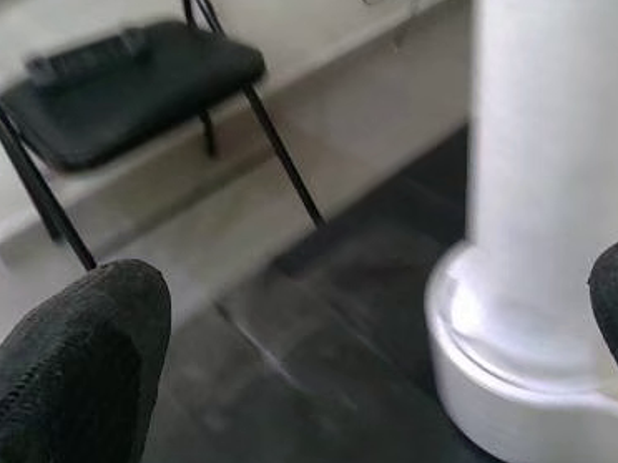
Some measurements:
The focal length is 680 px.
Operator: What's the 3D distance the folding chair located at [117, 53] to point [603, 268]?
Robot: From the folding chair located at [117, 53] to point [603, 268] it is 109.6 cm.
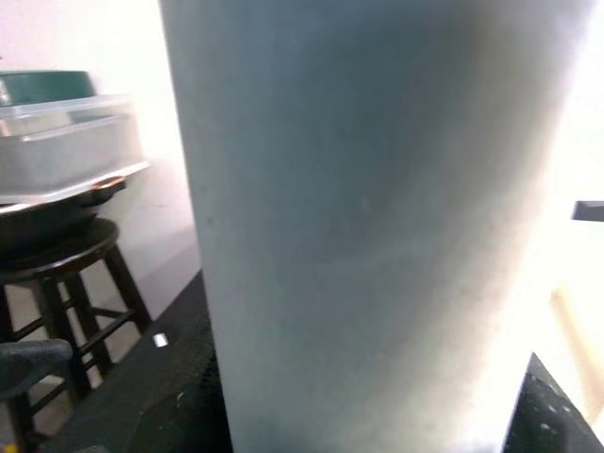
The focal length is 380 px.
Operator: What's the 3D distance point [216, 65] to the dark stool located at [58, 256]?
Robot: From point [216, 65] to the dark stool located at [58, 256] it is 76.4 cm.
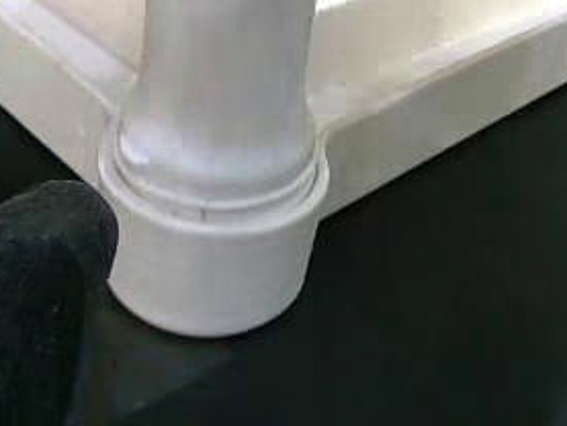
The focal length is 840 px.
Operator: What's the 3D distance the socket collar located at [213, 240] to point [187, 224]?
Robot: From the socket collar located at [213, 240] to point [187, 224] it is 0.7 cm.
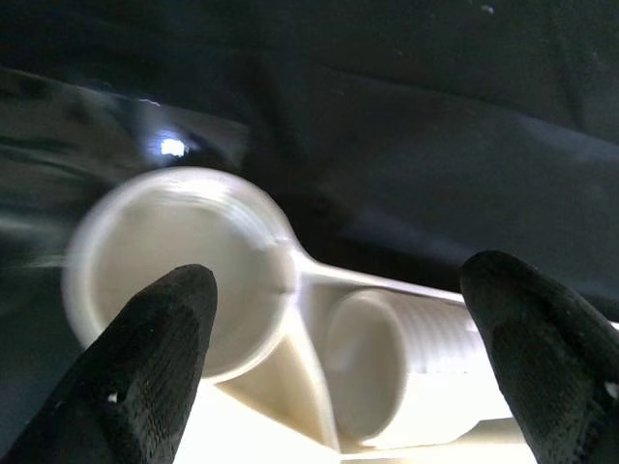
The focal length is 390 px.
Operator: What's the 3D distance point [106, 359] to point [151, 353]?
Robot: From point [106, 359] to point [151, 353] it is 0.7 cm.
